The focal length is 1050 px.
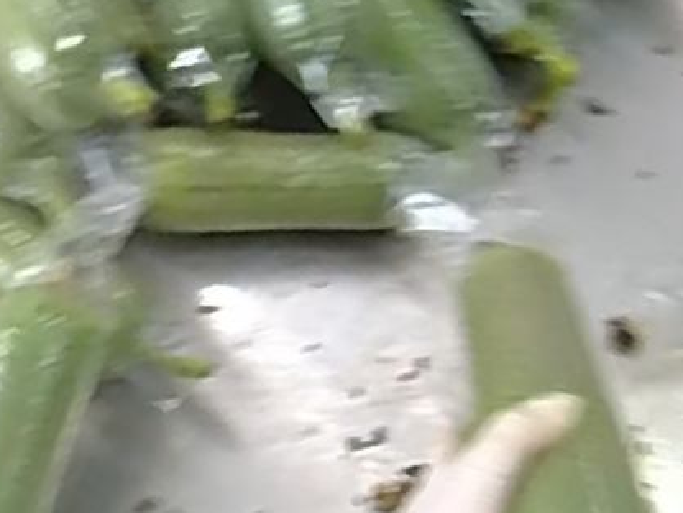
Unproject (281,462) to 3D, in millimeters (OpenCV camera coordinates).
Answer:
(-33, 116, 576)

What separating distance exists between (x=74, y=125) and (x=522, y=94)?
29.3cm

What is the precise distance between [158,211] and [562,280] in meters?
0.247

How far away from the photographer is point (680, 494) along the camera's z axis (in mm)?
560

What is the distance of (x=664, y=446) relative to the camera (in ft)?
1.875

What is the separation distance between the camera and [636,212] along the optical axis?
2.110 feet

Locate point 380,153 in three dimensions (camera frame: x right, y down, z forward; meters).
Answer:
(0.022, -0.056, 0.608)

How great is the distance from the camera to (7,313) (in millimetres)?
518

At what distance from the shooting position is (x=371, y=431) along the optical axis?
1.916ft

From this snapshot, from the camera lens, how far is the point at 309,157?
0.611m

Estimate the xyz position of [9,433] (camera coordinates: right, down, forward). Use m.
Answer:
(-0.164, 0.089, 0.514)

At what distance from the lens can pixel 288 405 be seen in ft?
1.954

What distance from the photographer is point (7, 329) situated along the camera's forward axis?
0.517 metres

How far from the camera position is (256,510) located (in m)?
0.563
